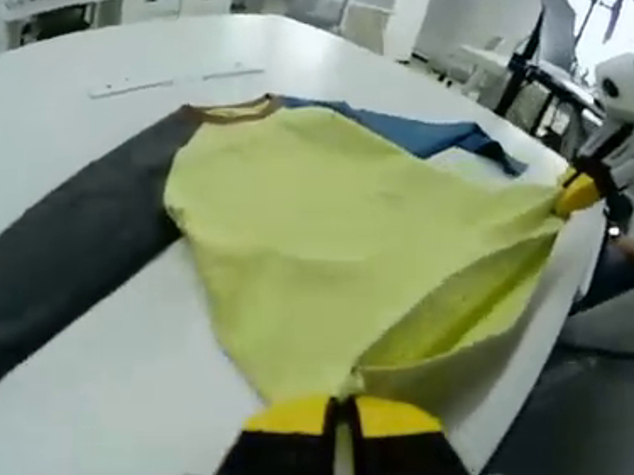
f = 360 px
**Find the distance between the point at (131, 266) and the camera. Answer in mm. Just the number.**
221

**Depth of the point at (125, 132) from the viewer in mm? Just the number.**
348

**What distance is the point at (88, 85) from the camera at in mm? Just the number.**
440

**For this image, determine the depth of the point at (85, 396). Answer in mm. Just the number.**
150

